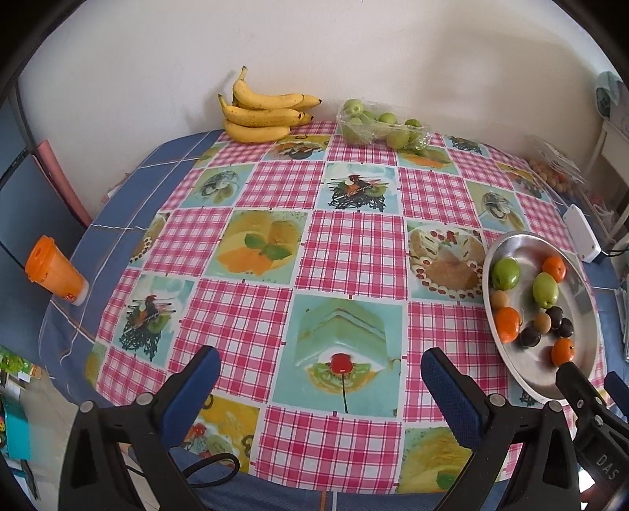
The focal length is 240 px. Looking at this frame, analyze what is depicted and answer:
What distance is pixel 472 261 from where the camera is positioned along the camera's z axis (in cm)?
26.1

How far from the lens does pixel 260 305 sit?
25.3 centimetres

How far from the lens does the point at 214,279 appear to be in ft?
0.90

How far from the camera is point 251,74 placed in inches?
15.83

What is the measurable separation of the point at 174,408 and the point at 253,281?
214mm

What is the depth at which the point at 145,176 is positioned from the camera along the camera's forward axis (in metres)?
0.46

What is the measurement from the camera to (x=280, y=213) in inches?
12.78

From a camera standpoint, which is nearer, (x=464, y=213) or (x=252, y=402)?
(x=252, y=402)

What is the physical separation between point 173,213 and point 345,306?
1.086 feet

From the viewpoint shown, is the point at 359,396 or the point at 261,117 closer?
the point at 359,396

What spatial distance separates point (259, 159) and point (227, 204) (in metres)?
0.13

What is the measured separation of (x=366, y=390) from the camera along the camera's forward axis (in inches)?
7.79

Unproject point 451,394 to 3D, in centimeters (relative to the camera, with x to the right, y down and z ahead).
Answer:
(5.0, 4.5, 7.4)

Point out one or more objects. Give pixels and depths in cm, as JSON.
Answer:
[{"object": "plate", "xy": [511, 252], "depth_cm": 24.9}]

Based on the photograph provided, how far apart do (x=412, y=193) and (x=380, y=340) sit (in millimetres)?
232

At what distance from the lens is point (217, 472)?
6.08 inches

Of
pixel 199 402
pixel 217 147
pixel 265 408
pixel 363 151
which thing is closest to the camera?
pixel 199 402

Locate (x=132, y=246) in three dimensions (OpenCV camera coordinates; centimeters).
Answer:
(-32.3, -5.3, 32.6)
